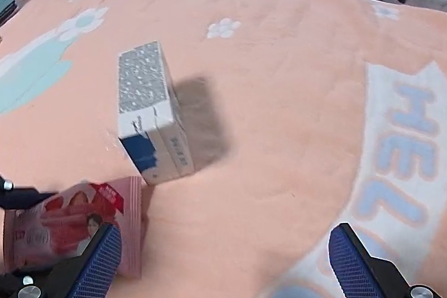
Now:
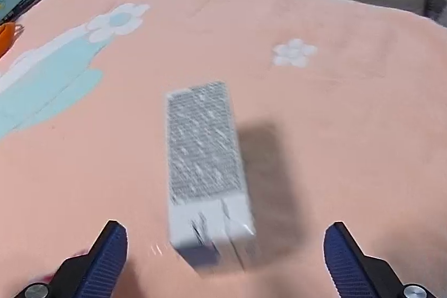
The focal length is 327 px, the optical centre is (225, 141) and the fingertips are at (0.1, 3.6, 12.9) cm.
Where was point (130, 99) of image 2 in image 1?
[93, 76]
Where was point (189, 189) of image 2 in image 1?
[131, 104]
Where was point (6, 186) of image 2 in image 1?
out of view
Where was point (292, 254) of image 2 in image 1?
[217, 160]
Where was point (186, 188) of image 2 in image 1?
[129, 104]
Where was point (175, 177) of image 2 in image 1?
[122, 98]
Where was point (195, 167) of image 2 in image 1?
[136, 92]
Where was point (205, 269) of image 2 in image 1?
[148, 173]
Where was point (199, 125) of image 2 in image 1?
[139, 67]
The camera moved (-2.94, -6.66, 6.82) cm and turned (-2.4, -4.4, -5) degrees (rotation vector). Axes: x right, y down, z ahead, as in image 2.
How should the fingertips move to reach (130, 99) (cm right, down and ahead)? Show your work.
Same point in image 1: (93, 76)
Lens distortion: too large to triangulate
Depth by eye ≈ 31.5 cm
Right of the camera ≈ -9.5 cm
Down from the camera ≈ -4.2 cm
Offset = (right, down, depth) - fingertips = (-9.5, -4.2, 31.5) - (0.1, 3.6, 12.9) = (-9.6, -7.8, 18.6) cm
Between the fingers? no
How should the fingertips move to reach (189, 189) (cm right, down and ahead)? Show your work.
Same point in image 1: (131, 104)
Lens distortion: small
With the camera's turn undone = (131, 104) rotated by (2.4, 4.4, 5) degrees = (161, 84)
Disparity in y = 84 - 189 = -105 px
Pixels from centre = 84 - 141 = -57 px
Depth = (focal length × move down - pixels from centre × move ahead) / disparity = (327 × (-6.66) - (-57) × 6.82) / (-105) = (-2177.82 - (-388.74)) / (-105) = -1789.08 / (-105) = 17.0 cm
Right of the camera = (x - centre x) × depth / focal length = (189 - 225) × 17.0 / 327 = -1.9 cm
Down from the camera = (y - centre y) × depth / focal length = (189 - 141) × 17.0 / 327 = 2.5 cm
Offset = (right, down, depth) - fingertips = (-1.9, 2.5, 17.0) - (0.1, 3.6, 12.9) = (-2.0, -1.1, 4.1) cm
Between the fingers? no
